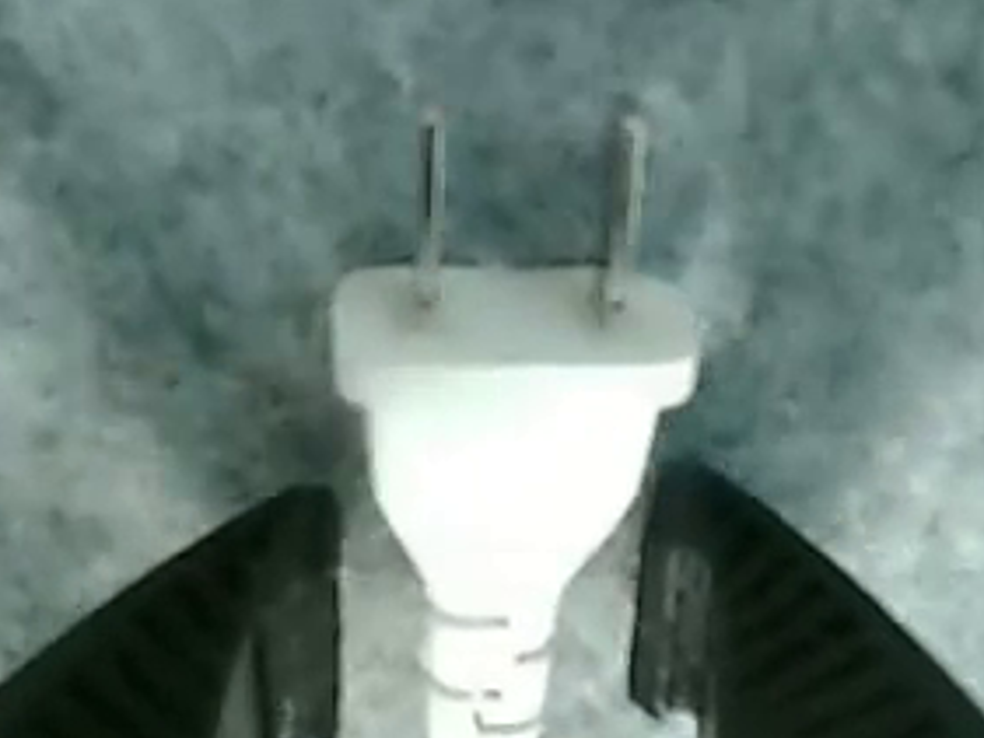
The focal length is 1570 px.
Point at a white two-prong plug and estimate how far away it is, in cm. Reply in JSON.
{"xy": [509, 389], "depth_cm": 11.5}
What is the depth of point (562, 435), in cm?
11.7
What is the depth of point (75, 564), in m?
0.130
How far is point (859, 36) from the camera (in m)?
0.109
